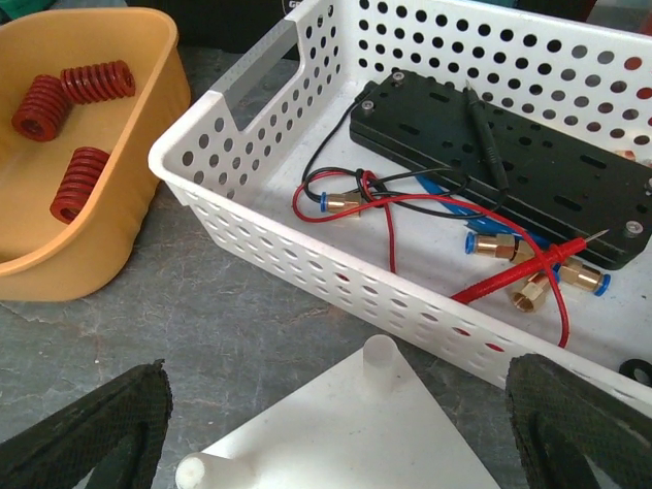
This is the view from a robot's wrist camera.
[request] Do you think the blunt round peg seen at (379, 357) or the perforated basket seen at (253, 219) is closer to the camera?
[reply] the blunt round peg
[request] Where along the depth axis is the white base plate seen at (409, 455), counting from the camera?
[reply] approx. 187 mm
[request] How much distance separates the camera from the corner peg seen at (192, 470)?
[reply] approx. 137 mm
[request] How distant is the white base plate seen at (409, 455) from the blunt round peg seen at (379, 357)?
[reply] approx. 66 mm
